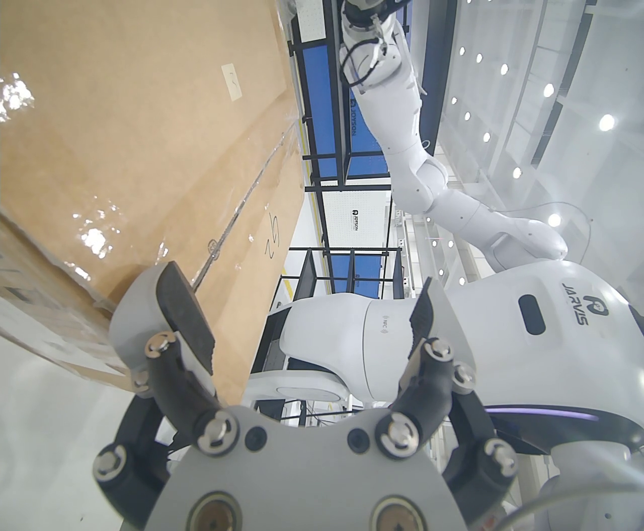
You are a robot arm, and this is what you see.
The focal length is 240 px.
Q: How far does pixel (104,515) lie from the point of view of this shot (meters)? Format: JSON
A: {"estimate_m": 0.23}
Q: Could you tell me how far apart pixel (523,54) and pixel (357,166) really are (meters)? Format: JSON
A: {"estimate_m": 3.37}
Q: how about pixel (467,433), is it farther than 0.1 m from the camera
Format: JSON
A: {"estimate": false}
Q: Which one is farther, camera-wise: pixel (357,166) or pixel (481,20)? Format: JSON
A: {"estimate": "pixel (481,20)"}
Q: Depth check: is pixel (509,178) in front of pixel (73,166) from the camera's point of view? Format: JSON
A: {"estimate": false}
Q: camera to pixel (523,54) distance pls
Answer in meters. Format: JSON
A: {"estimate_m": 3.26}
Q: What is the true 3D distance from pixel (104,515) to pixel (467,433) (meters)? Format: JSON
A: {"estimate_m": 0.38}
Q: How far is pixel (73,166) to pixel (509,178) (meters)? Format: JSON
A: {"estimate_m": 5.69}
